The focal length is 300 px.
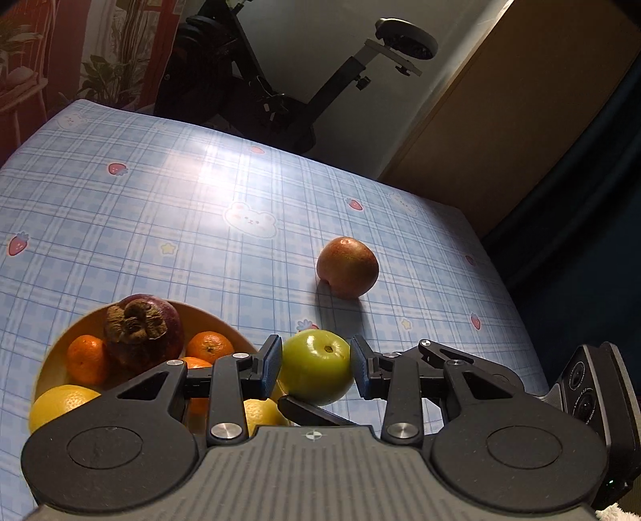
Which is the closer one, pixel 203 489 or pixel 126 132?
pixel 203 489

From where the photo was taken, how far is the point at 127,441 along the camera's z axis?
0.050m

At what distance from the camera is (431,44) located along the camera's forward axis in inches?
23.85

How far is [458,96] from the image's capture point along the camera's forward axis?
50.0 cm

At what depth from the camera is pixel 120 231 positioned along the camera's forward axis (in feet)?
0.835

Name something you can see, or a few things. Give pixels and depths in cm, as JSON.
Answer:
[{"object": "tan panel", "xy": [500, 104], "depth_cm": 47.7}, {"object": "table", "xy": [168, 209], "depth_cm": 29.7}, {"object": "green apple", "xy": [316, 367], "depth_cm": 14.3}]

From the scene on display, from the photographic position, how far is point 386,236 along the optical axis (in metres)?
0.444

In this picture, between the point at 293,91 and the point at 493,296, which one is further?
the point at 293,91

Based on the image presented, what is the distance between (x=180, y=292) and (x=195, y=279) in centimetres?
2.1

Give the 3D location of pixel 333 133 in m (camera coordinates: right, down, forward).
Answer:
(0.082, -0.594, 1.186)

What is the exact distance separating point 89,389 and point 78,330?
4.4 cm

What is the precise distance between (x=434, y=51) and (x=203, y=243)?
83.2cm

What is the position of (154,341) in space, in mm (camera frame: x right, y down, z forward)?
(-100, 44, 166)

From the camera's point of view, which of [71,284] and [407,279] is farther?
[407,279]

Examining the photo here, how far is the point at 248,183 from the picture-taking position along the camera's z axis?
0.379 m

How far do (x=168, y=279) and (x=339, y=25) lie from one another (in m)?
1.172

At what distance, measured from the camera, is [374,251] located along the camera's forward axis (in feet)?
1.335

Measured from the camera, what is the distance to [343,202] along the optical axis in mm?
448
